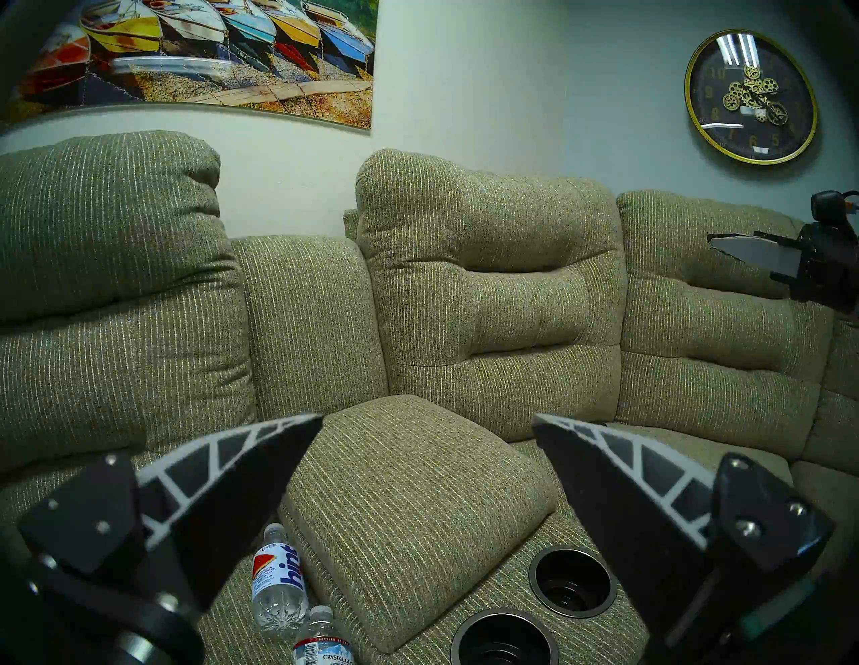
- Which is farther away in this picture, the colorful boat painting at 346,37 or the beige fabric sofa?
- the colorful boat painting
